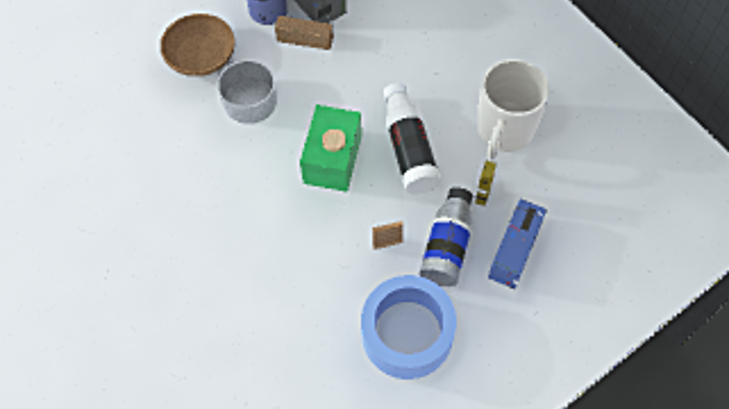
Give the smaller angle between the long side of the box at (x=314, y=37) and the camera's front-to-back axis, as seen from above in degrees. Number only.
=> 77
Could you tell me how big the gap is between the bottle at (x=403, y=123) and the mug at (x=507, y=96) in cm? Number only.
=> 6.2
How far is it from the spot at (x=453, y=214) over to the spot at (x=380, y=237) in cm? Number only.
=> 8.9
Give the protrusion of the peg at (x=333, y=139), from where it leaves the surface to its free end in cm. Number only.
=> 0.6
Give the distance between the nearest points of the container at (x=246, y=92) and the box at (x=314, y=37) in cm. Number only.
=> 6.4
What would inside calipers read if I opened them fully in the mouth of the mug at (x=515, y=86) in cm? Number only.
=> 7.4
